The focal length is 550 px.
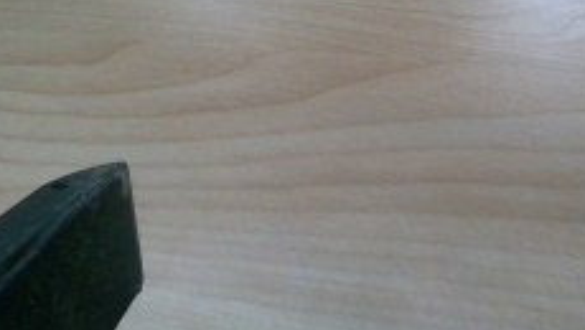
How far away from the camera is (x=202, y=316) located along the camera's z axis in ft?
0.450

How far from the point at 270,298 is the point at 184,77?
0.085 metres

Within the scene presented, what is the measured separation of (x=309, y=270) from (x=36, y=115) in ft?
0.364

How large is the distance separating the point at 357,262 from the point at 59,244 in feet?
0.256

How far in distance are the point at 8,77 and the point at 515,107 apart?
6.79 inches

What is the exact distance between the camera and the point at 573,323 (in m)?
0.115

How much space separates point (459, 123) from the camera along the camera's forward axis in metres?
0.152

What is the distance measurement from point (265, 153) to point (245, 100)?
0.076ft

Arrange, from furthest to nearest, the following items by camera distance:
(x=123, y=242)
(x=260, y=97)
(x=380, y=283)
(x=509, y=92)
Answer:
1. (x=260, y=97)
2. (x=509, y=92)
3. (x=380, y=283)
4. (x=123, y=242)

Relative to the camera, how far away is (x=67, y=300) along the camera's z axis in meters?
0.075

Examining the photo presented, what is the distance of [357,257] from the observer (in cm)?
13.7

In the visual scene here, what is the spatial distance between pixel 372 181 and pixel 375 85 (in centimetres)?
3.5

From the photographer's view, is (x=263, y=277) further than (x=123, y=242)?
Yes

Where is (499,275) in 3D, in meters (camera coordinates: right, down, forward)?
(0.049, 0.026, 0.125)

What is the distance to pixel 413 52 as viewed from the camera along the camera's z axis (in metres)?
0.172

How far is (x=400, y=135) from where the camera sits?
15.5cm

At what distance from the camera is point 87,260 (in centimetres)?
8.0

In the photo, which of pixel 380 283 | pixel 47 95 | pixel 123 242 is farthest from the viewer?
pixel 47 95

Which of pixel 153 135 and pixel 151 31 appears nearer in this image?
pixel 153 135

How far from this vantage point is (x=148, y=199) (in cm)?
16.2

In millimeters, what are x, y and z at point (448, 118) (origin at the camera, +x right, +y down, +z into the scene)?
(45, -13, 154)

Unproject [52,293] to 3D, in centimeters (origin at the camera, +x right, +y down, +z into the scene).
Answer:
(-2.9, 1.6, 7.2)

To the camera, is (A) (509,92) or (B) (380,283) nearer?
(B) (380,283)
